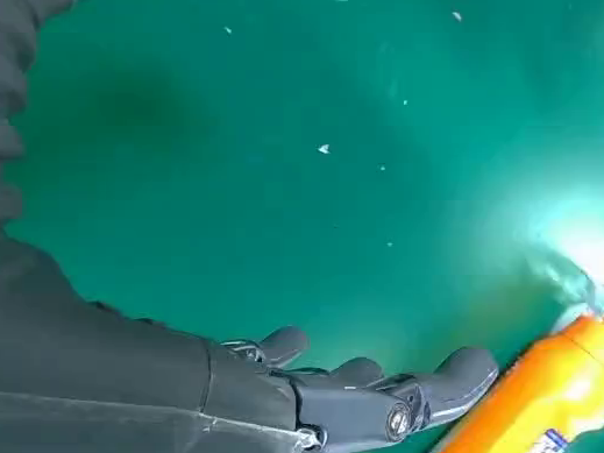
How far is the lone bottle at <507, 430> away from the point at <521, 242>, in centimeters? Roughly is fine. Around 14 cm.
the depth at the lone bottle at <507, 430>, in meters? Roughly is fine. It's about 0.34 m away.
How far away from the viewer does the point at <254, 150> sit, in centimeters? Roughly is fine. Maybe 22 cm.
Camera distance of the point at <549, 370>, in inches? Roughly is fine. About 14 in.
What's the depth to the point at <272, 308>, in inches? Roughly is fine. Around 10 in.
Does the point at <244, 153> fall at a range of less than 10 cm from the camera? No.
